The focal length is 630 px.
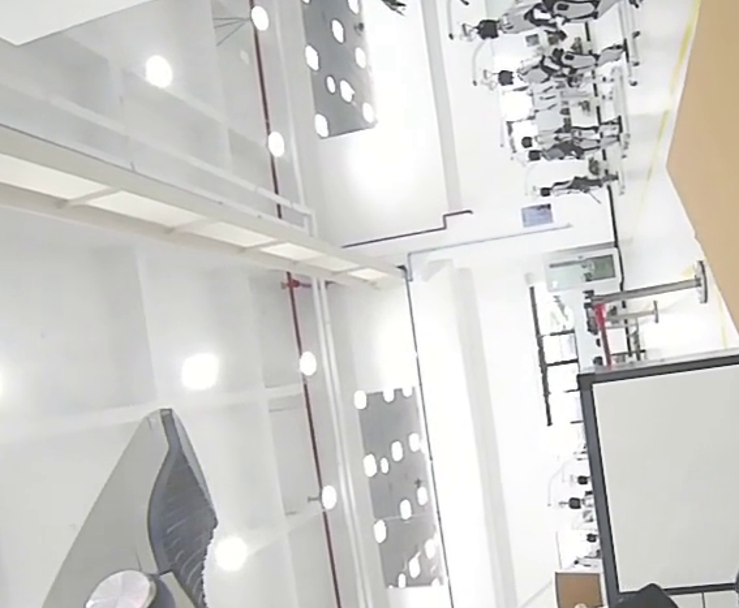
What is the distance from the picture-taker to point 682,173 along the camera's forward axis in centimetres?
36.3

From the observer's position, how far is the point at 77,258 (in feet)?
17.027

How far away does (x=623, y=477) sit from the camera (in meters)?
0.898

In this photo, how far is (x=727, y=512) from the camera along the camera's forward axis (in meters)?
0.839

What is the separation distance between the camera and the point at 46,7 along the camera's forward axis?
12.546 ft

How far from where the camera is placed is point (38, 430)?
4748 millimetres

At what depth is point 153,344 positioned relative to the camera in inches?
215.21
